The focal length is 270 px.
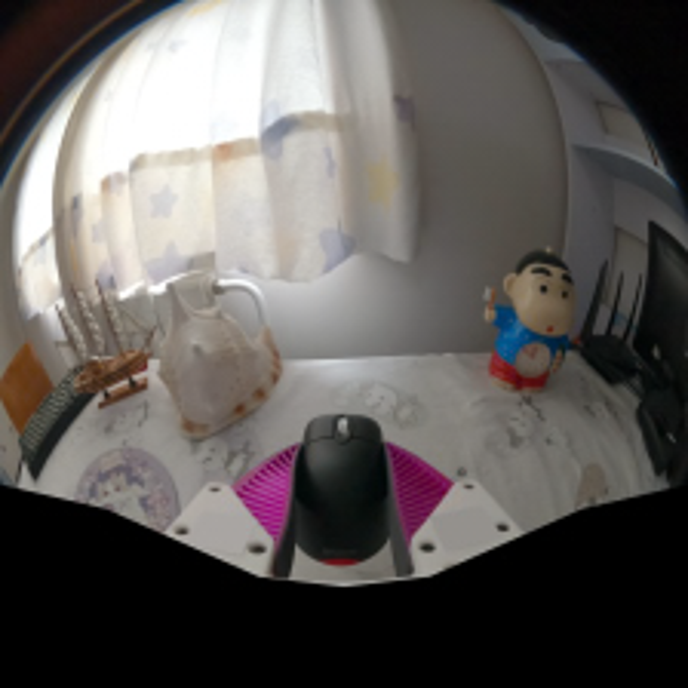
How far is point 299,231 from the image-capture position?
0.445m

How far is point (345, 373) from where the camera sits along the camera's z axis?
44.0 cm

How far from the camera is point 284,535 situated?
2.79 inches

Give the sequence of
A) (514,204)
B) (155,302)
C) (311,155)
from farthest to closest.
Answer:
1. (155,302)
2. (514,204)
3. (311,155)

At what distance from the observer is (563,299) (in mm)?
265

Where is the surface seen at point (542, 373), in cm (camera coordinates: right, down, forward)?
(31.7, 4.9, 34.2)

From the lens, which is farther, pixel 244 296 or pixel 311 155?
pixel 244 296

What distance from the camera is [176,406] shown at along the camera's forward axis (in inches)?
13.41

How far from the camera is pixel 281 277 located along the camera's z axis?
1.759 ft

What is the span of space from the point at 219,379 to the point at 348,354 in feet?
1.510

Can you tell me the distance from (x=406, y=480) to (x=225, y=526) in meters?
0.078

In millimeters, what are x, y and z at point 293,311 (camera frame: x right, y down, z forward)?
(-130, -79, 676)

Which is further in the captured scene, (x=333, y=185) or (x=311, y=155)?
(x=333, y=185)

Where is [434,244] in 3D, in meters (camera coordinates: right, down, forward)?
(0.215, -0.234, 0.585)

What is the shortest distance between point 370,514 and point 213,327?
310 mm

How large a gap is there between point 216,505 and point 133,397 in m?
0.451

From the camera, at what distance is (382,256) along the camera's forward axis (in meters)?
0.606

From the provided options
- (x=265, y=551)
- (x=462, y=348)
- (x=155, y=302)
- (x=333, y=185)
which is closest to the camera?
(x=265, y=551)

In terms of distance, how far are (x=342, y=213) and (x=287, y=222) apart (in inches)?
5.07

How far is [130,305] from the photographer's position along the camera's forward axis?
56.3cm

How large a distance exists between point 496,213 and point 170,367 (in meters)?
0.743

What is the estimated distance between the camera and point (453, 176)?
1.625ft

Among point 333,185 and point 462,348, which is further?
point 462,348
